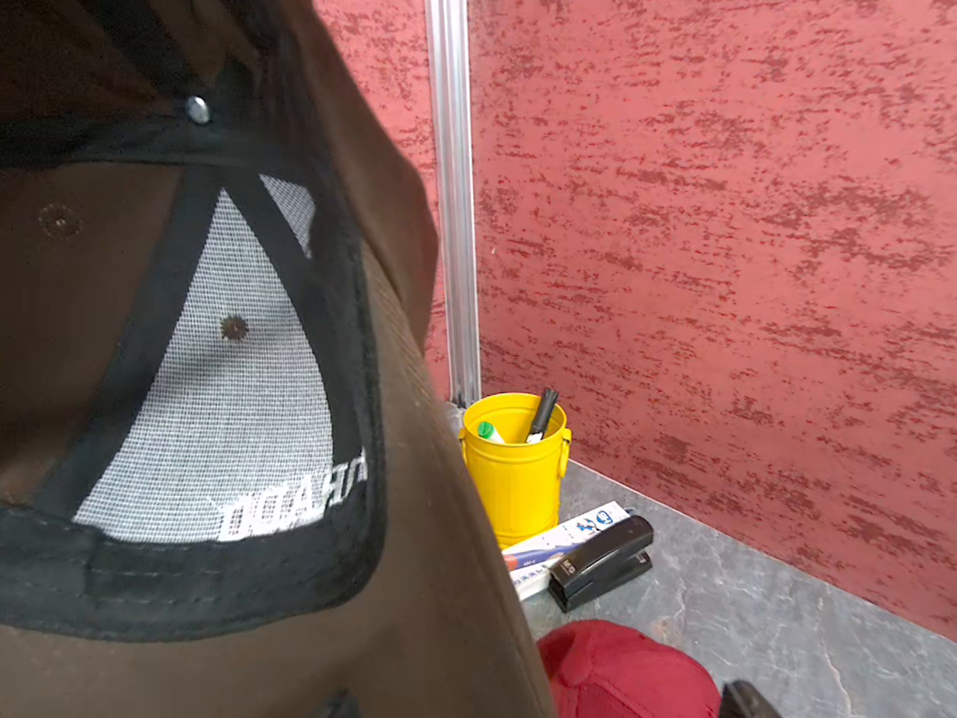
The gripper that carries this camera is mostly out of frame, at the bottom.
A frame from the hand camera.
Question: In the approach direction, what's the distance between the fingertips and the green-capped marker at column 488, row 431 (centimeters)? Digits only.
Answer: 33.8

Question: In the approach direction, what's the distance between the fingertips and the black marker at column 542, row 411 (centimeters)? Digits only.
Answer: 37.9

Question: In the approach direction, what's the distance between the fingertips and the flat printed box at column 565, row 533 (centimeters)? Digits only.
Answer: 33.3

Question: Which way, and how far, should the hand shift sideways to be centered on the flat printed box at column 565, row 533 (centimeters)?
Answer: 2.6 right

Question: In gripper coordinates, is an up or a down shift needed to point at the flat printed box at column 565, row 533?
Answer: down

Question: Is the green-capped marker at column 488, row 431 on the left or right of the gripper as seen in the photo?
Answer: left

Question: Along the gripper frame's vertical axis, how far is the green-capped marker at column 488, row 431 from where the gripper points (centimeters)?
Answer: 12.2 down

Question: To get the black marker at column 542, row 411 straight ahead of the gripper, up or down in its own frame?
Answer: down

